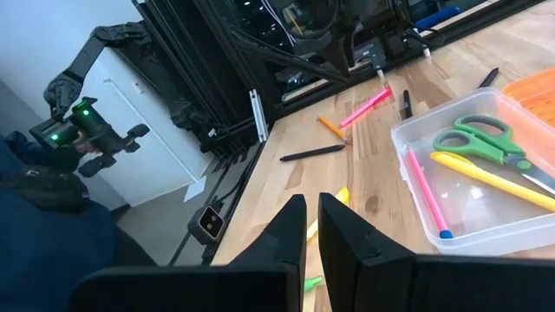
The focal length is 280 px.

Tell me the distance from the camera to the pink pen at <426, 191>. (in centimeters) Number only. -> 31.1
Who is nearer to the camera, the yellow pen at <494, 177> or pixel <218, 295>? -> pixel <218, 295>
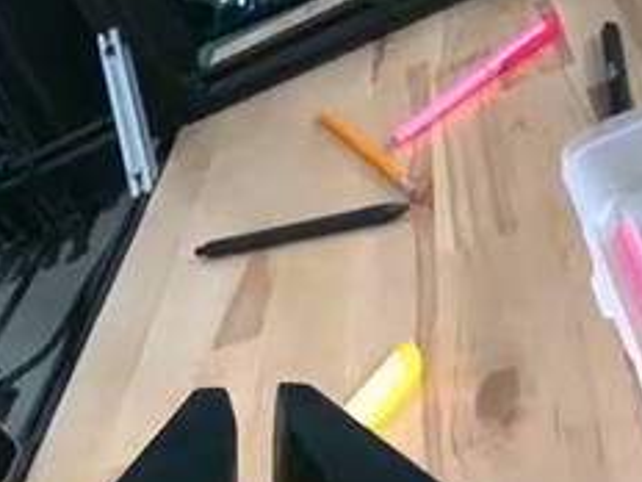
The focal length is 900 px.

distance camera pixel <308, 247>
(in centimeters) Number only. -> 52.1
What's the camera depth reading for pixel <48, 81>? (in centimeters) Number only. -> 307.0
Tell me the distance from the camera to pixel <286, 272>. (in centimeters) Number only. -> 50.9
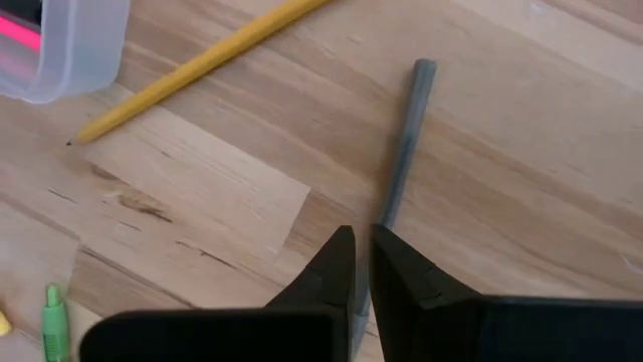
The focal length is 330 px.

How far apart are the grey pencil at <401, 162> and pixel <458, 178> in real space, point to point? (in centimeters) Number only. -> 2.4
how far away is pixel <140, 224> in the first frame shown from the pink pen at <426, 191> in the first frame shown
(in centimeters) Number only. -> 356.8
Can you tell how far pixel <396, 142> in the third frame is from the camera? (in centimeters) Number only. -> 13.1
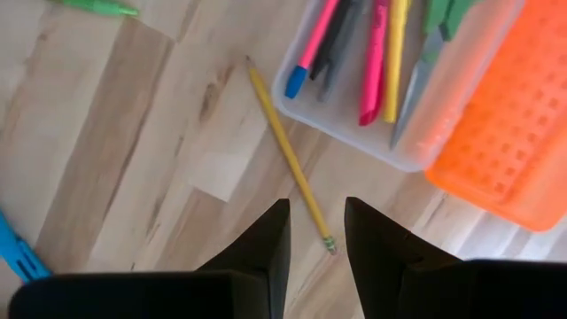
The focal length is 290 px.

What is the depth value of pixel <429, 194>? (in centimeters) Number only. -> 26.6
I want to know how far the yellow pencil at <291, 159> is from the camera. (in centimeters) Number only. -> 24.5
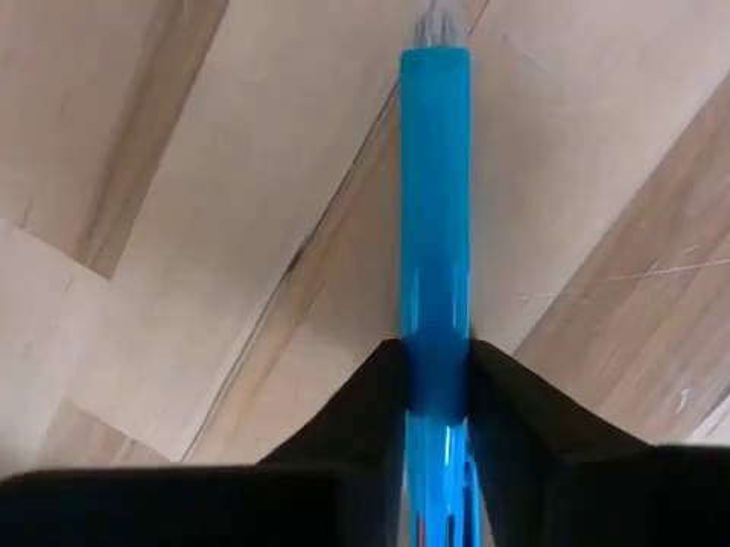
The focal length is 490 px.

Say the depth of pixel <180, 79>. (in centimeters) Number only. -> 8.6
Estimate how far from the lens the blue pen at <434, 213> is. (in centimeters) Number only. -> 8.1
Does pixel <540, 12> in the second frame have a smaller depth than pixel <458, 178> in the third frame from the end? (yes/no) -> no
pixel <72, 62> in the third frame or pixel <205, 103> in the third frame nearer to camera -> pixel <72, 62> in the third frame
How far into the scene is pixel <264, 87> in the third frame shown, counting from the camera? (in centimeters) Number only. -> 13.7
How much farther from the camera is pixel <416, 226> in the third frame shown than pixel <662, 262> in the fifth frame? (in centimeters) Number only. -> 5.3
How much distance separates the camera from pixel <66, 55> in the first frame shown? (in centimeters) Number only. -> 284.5
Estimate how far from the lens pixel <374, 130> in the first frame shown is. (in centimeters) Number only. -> 49.1
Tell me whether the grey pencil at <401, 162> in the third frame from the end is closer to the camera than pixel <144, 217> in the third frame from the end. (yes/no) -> yes
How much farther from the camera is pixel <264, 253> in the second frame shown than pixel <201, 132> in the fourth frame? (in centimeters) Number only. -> 30.6
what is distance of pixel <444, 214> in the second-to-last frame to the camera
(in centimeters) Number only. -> 27.2
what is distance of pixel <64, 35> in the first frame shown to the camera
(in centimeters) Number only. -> 276.9
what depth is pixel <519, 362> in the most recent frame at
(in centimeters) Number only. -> 8.9
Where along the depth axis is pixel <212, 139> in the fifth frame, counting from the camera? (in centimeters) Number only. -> 8.8
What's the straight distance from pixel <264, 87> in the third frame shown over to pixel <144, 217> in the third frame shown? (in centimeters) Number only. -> 9.3
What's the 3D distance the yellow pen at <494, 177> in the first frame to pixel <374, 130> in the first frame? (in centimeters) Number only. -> 23.4
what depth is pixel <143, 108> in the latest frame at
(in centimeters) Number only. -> 8.8
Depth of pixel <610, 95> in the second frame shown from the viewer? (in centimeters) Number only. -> 50.6
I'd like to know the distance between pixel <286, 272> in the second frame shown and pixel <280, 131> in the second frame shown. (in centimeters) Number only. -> 20.7
